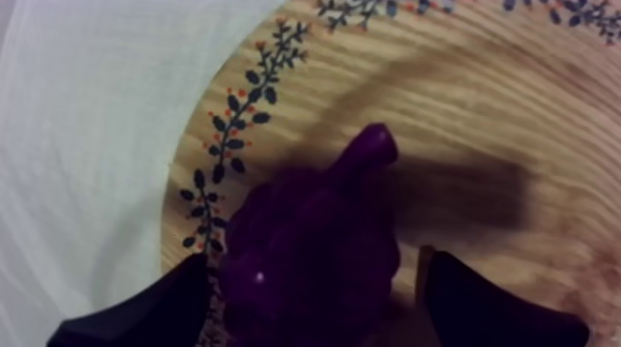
Farther one, the spot at (66, 35) or the spot at (27, 261)?
the spot at (27, 261)
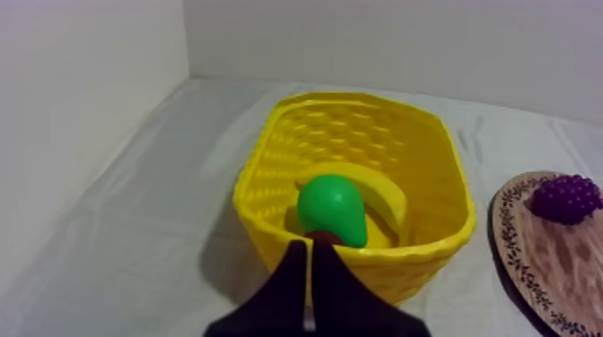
Farther one, the spot at (248, 48) or the spot at (465, 250)?
the spot at (248, 48)
